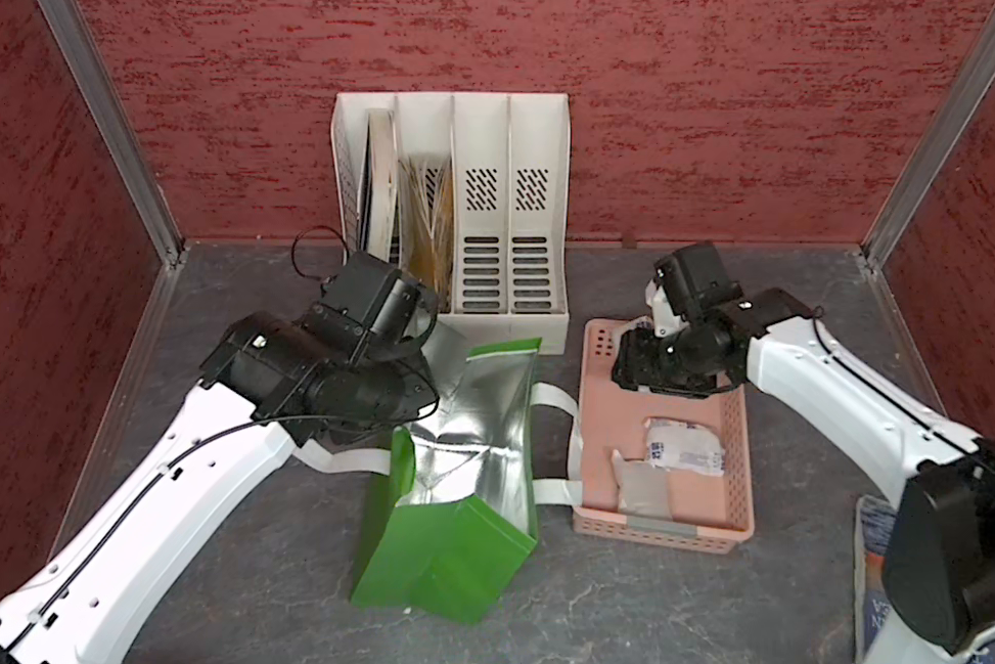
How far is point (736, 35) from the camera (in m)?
0.98
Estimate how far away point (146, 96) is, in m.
1.05
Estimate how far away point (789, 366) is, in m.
0.60
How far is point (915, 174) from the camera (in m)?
1.12
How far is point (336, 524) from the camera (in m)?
0.93
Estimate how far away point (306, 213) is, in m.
1.23
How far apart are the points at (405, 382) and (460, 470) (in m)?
0.35
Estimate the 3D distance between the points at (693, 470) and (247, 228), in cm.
81.1
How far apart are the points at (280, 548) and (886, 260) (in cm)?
106.2
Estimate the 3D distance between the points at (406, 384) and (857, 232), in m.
0.94
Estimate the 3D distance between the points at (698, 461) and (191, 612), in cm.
64.1
